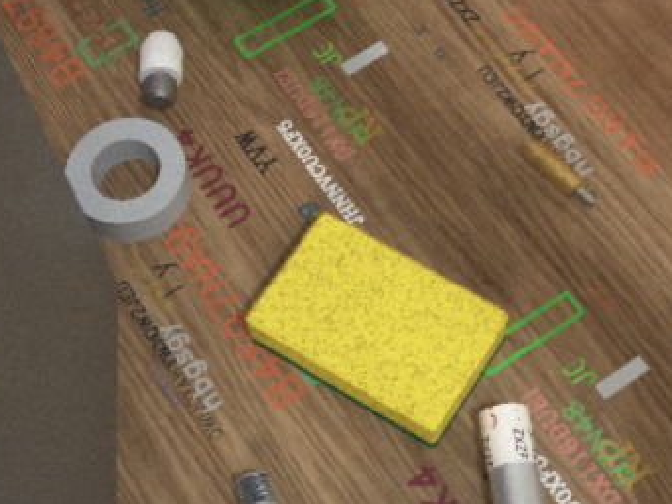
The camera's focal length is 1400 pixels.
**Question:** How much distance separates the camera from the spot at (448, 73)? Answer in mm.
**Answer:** Estimated at 672 millimetres.

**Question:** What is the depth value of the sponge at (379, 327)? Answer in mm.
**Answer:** Around 589 millimetres.

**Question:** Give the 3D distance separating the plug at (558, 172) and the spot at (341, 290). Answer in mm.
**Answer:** approx 118 millimetres

